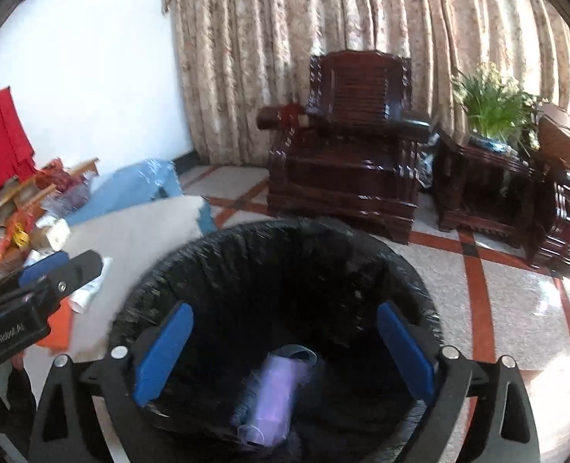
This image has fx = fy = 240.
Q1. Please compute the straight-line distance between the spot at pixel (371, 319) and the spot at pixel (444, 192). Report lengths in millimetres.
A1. Estimated: 1191 mm.

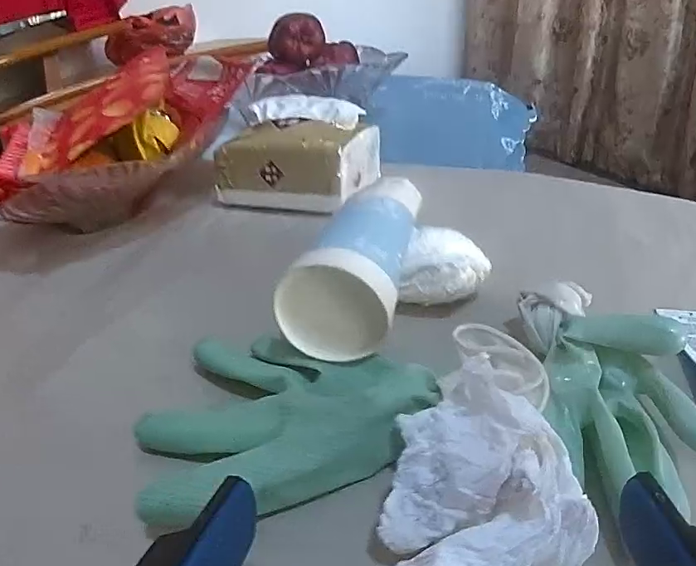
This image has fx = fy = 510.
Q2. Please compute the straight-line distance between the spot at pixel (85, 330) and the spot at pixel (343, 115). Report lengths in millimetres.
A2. Estimated: 244 mm.

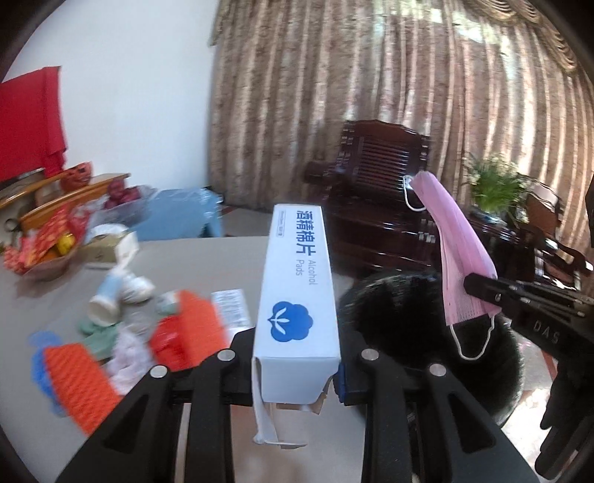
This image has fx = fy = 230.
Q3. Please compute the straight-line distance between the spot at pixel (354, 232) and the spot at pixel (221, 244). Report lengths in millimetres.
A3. Estimated: 858 mm.

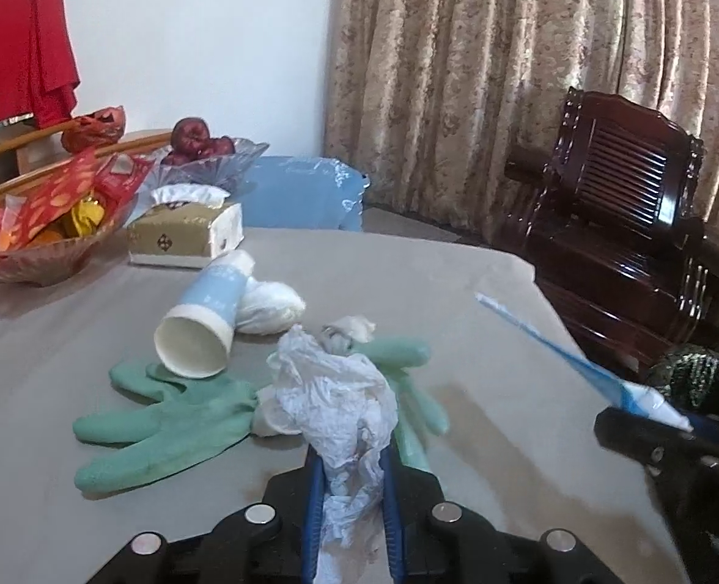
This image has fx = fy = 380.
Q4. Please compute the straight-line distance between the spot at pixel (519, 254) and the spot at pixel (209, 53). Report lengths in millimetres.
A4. Estimated: 1755 mm.

